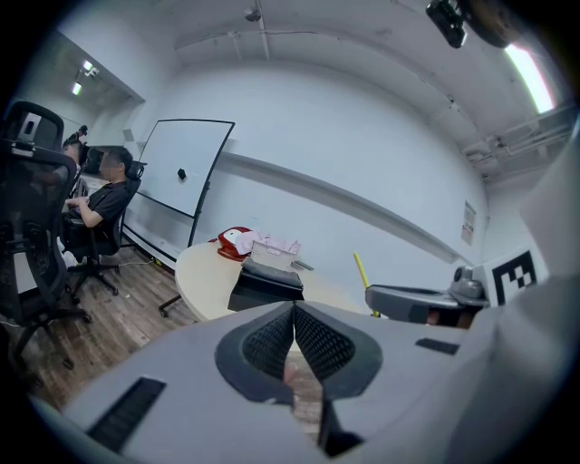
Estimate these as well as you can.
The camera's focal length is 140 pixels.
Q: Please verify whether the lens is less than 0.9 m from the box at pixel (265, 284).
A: Yes.
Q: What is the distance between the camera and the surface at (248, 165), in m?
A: About 1.20 m.
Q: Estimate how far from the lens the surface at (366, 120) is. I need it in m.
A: That's 1.03 m.
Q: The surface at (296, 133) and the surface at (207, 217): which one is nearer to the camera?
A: The surface at (296, 133) is in front.
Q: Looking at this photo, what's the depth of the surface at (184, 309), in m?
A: Estimated at 0.92 m.
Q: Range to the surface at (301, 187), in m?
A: Roughly 1.20 m.
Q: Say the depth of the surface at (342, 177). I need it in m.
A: 1.06 m from the camera.
